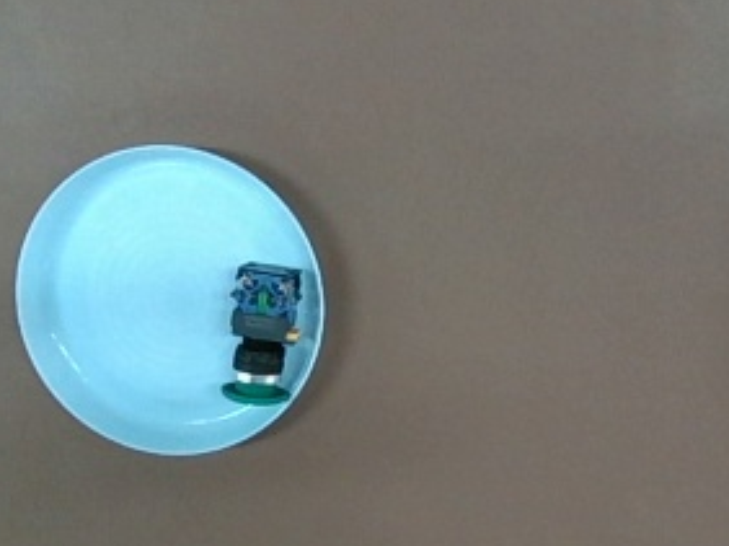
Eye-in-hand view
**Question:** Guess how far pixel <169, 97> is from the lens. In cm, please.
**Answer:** ~58.9 cm.

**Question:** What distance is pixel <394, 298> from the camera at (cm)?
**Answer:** ~59.0 cm.

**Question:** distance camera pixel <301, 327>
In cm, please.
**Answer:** ~58.8 cm.

